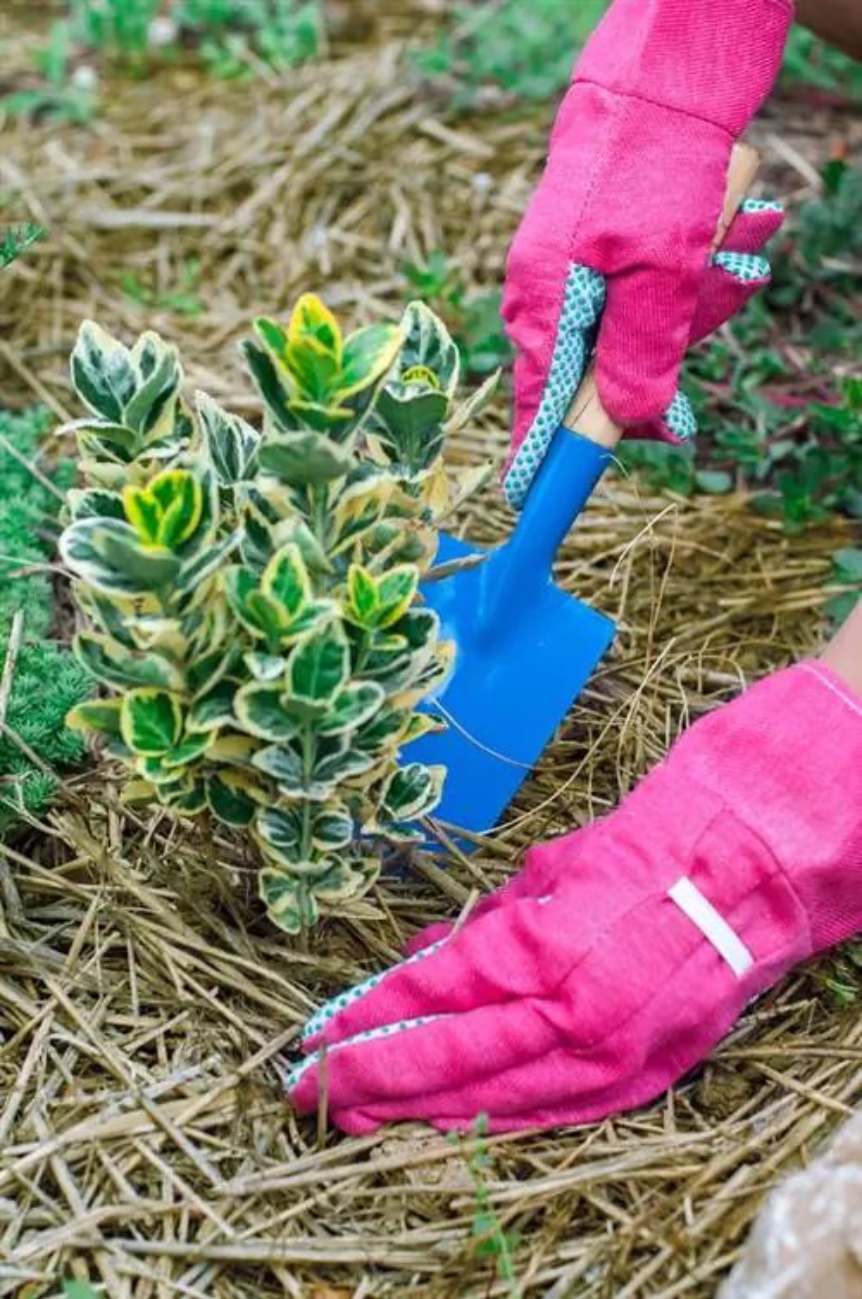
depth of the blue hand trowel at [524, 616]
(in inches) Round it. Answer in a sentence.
The camera is separated from the blue hand trowel at [524, 616] by 34 inches.
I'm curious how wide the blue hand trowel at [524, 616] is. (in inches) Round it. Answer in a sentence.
The estimated width of the blue hand trowel at [524, 616] is 3 inches.
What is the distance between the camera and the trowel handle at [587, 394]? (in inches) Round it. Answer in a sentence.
The distance from the camera to the trowel handle at [587, 394] comes out to 33 inches.
